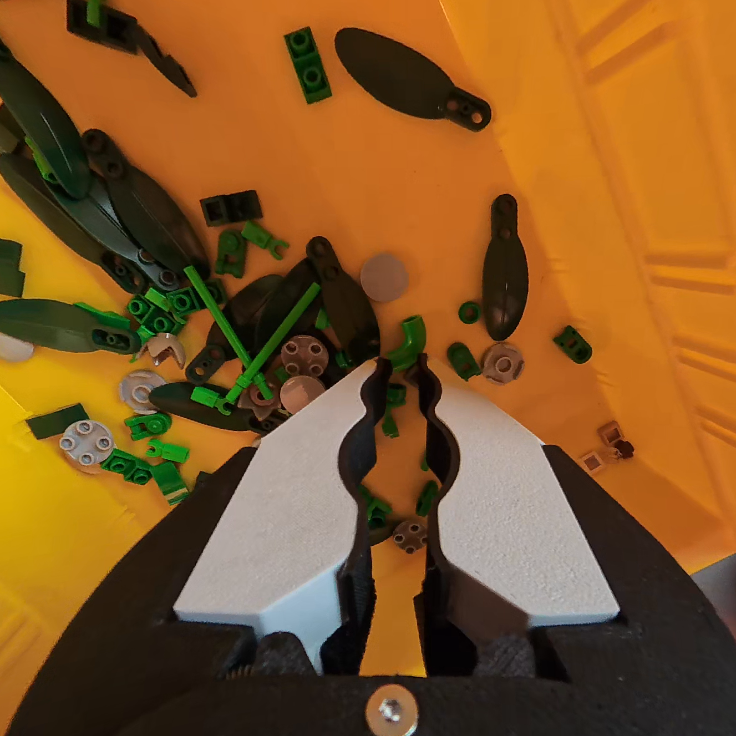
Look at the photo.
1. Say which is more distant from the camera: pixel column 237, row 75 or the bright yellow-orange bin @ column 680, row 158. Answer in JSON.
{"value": "pixel column 237, row 75"}
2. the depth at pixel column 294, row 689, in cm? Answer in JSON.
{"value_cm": 5.0}
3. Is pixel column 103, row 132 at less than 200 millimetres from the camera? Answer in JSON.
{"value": true}
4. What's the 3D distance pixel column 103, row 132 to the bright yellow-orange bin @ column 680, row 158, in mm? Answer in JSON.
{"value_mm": 147}
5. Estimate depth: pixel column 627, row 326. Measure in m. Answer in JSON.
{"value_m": 0.127}
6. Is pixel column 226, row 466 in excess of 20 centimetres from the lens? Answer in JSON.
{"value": false}
